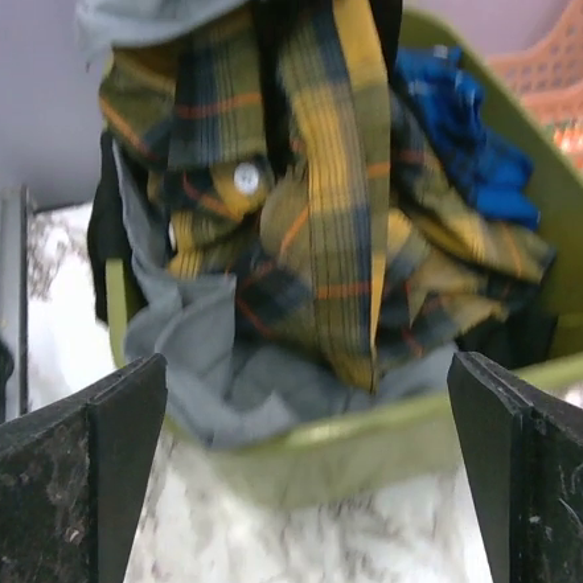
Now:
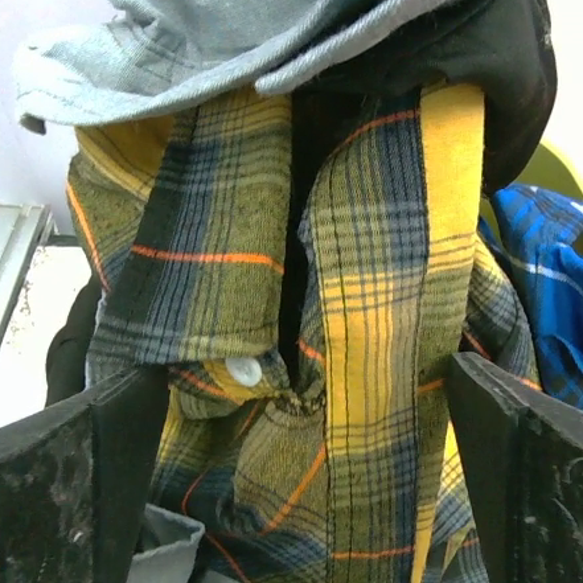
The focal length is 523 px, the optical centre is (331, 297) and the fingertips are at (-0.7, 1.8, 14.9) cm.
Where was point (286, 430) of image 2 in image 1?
[284, 191]
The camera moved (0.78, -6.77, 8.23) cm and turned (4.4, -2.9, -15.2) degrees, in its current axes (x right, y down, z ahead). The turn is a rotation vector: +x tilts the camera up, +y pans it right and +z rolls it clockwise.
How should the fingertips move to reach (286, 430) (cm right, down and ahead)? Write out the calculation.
Match in image 1: (284, 191)
Lens distortion: small
Without the rotation = (284, 191) rotated by (-4.4, 2.9, 15.2) degrees = (334, 227)
Disparity in y = 227 - 430 = -203 px
Pixels from centre = 227 - 297 = -70 px
Depth = (focal length · move down - pixels from centre · move ahead) / disparity = (523 · (-6.77) - (-70) · 8.23) / (-203) = (-3540.71 - (-576.1)) / (-203) = -2964.61 / (-203) = 14.6 cm
Right of the camera = (x - centre x) · depth / focal length = (286 - 331) · 14.6 / 523 = -1.3 cm
Down from the camera = (y - centre y) · depth / focal length = (430 - 297) · 14.6 / 523 = 3.7 cm
Offset = (right, down, depth) - fingertips = (-1.3, 3.7, 14.6) - (-0.7, 1.8, 14.9) = (-0.6, 1.9, -0.3) cm
Between the fingers? yes
